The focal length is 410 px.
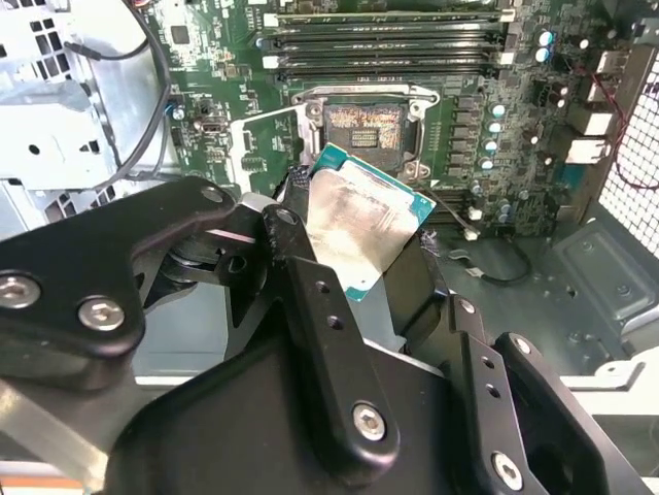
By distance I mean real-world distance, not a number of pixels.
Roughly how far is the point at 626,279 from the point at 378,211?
0.189 meters

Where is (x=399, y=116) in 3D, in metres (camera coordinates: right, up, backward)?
(0.050, 0.091, -0.287)

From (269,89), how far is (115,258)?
23.9 centimetres

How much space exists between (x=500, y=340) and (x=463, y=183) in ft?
0.753

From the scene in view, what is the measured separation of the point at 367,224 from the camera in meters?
0.146

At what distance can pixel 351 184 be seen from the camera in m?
0.139

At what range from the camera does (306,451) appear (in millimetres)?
60

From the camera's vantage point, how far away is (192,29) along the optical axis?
0.858ft

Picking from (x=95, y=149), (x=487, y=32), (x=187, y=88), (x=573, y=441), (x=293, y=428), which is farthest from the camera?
(x=187, y=88)

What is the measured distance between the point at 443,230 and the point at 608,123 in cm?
13.6

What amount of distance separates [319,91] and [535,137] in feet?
0.512

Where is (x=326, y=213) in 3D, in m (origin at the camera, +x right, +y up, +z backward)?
(0.000, 0.011, -0.144)

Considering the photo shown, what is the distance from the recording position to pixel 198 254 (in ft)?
0.334

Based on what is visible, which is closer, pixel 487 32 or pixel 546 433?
pixel 546 433

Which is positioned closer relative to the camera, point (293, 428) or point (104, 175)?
point (293, 428)

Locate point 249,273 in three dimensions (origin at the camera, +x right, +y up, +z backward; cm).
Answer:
(-2.1, -0.7, -10.9)

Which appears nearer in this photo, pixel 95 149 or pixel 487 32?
pixel 95 149

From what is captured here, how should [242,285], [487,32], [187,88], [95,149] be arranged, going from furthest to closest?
[187,88]
[487,32]
[95,149]
[242,285]

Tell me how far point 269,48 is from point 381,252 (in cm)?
16.8

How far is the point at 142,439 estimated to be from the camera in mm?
53

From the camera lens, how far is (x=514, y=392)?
0.337ft

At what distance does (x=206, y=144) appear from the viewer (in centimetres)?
30.7

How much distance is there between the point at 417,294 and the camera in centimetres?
13.1
